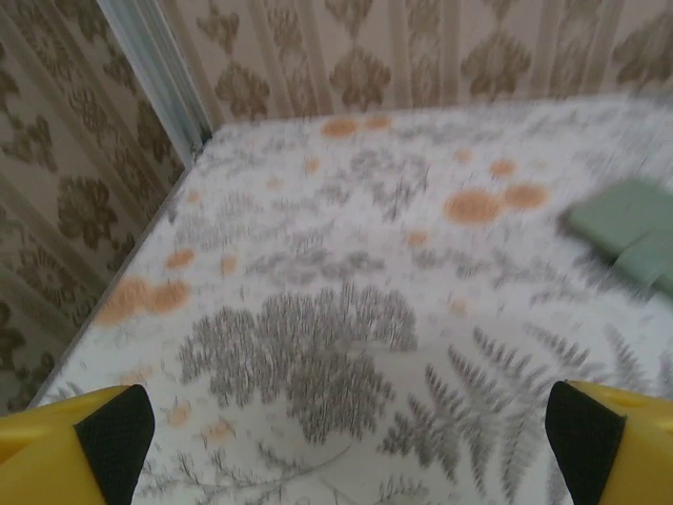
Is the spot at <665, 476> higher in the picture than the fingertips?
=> no
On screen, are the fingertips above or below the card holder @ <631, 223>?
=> below
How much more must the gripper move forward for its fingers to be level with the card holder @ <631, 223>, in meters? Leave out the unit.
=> 0.170
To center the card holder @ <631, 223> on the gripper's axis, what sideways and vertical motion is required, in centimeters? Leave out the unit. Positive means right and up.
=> 18.2, -2.3
